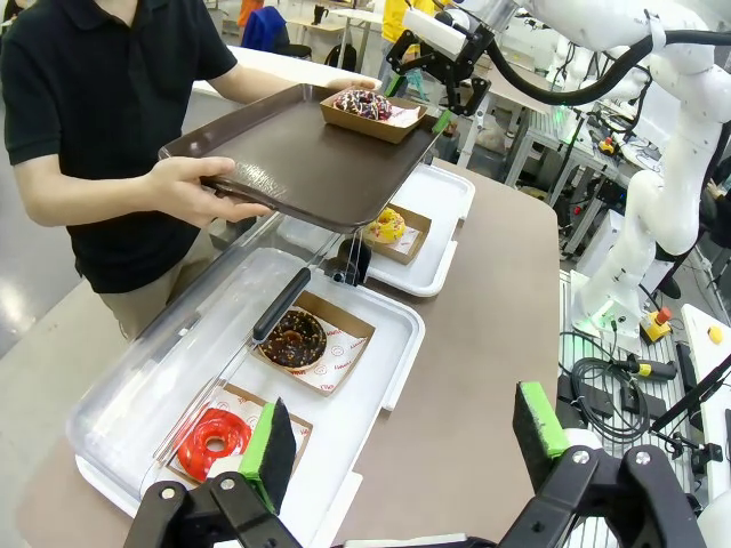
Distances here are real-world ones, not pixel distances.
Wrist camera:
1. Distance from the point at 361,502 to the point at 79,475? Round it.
It comes to 13 inches.
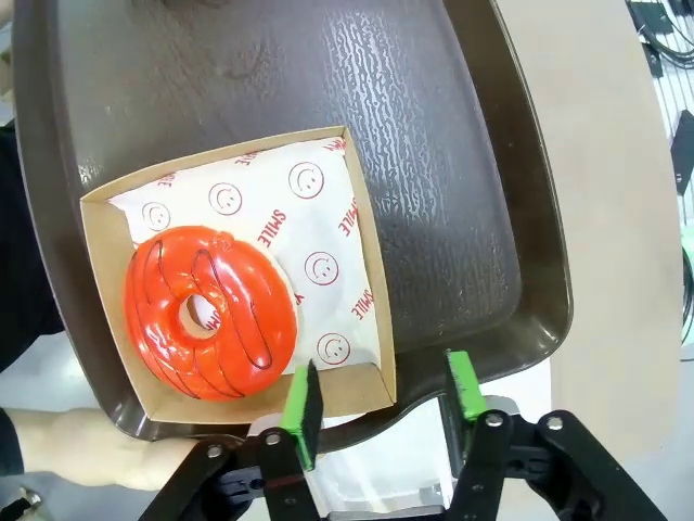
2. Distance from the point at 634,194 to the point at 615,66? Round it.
It comes to 6 inches.
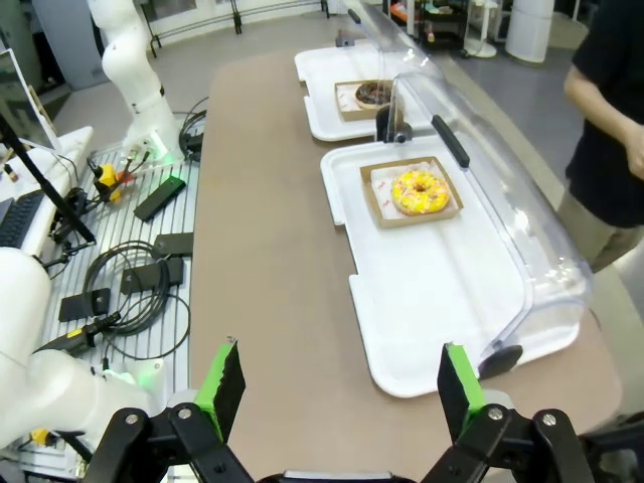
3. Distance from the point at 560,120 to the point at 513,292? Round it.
It comes to 95 inches.
